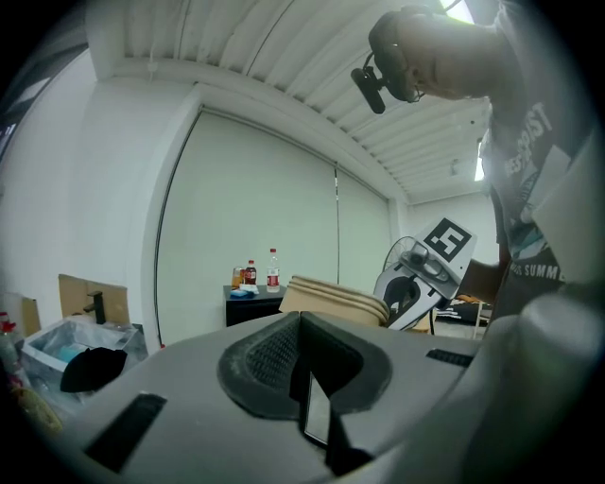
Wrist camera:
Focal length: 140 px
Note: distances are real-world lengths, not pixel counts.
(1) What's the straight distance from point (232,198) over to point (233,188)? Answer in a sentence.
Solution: The real-world distance between point (232,198) and point (233,188) is approximately 8.9 centimetres.
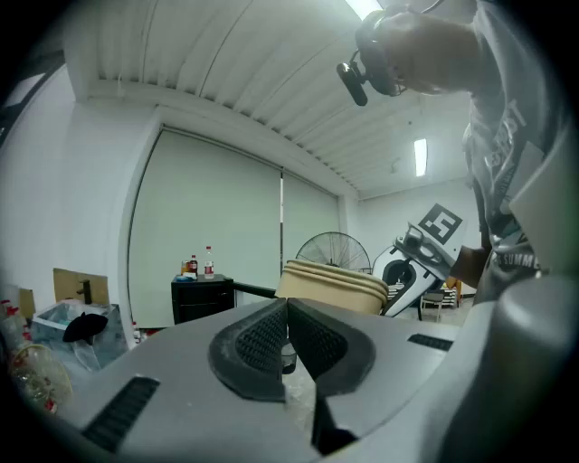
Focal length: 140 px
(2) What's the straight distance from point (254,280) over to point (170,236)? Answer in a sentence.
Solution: The real-world distance between point (254,280) and point (170,236) is approximately 104.3 centimetres.
